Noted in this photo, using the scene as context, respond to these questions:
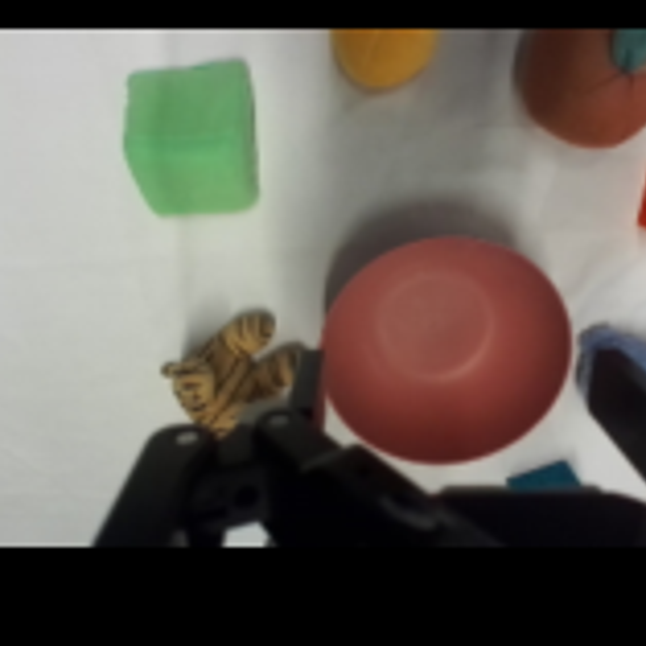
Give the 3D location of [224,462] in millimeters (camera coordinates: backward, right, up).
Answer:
(-108, -20, -29)

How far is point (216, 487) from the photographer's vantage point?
0.345 ft

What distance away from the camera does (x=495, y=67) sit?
1.060 feet

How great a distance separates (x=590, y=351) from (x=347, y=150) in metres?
0.247

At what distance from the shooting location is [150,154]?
12.63 inches

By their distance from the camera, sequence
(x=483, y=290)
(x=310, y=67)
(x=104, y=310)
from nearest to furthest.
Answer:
(x=310, y=67)
(x=483, y=290)
(x=104, y=310)

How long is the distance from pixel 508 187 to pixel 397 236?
0.295 feet

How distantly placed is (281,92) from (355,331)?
18.0cm

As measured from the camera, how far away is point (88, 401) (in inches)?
17.58

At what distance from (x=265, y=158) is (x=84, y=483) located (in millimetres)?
337

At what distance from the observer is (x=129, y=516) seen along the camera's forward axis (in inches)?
3.43

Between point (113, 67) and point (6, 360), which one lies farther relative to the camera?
point (6, 360)

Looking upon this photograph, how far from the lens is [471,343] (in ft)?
1.304

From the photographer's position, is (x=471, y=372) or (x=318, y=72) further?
(x=471, y=372)

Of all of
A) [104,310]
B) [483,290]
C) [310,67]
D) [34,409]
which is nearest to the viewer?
[310,67]

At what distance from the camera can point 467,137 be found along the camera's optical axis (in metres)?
0.342

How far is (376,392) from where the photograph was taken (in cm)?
39.6

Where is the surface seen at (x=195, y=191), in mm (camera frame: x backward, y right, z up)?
(-341, -85, 89)

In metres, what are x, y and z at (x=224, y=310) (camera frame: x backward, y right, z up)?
(-0.406, -0.078, 0.010)

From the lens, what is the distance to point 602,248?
36.5 centimetres

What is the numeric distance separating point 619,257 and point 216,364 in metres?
0.321

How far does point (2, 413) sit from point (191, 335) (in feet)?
0.597

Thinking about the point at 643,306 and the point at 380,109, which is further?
the point at 643,306
